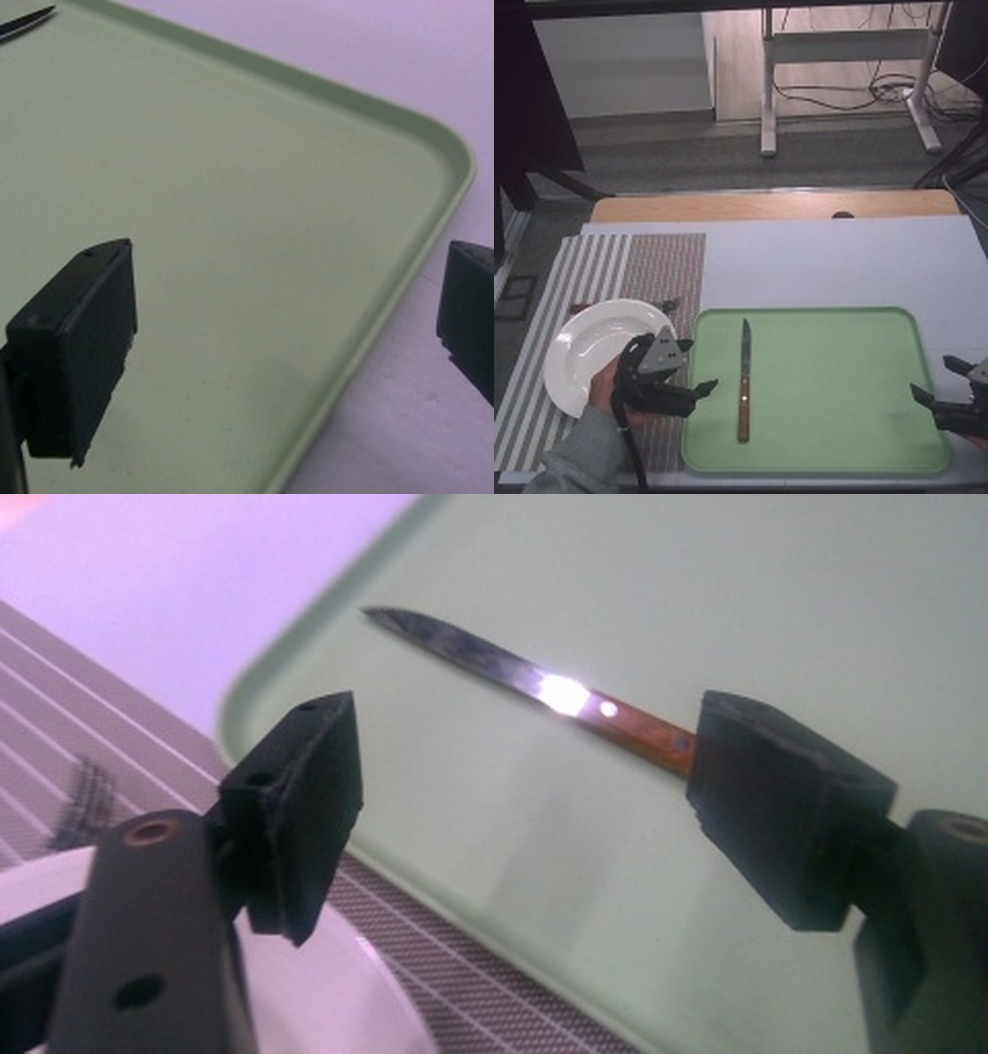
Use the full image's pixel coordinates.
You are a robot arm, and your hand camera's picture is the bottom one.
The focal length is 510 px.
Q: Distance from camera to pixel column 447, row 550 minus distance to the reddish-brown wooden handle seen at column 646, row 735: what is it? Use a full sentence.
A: From the viewpoint, pixel column 447, row 550 is farther than the reddish-brown wooden handle seen at column 646, row 735 by approximately 0.06 meters.
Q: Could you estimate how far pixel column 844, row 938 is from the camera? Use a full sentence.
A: The range from the camera to pixel column 844, row 938 is 0.15 meters.
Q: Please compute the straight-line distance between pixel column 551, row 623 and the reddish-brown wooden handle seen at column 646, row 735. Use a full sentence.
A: The estimated distance from the reddish-brown wooden handle seen at column 646, row 735 to pixel column 551, row 623 is 0.07 meters.
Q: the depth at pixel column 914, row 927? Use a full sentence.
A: In camera coordinates, pixel column 914, row 927 has a depth of 0.06 meters.
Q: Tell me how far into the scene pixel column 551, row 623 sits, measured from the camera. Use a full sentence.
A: The scene depth at pixel column 551, row 623 is 0.21 meters.
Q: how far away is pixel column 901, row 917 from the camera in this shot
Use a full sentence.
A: Measured from the camera, pixel column 901, row 917 is 0.07 meters away.
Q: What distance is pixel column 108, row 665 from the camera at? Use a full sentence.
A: In this image, the depth of pixel column 108, row 665 is roughly 0.23 meters.
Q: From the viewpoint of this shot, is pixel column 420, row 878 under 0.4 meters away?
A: yes
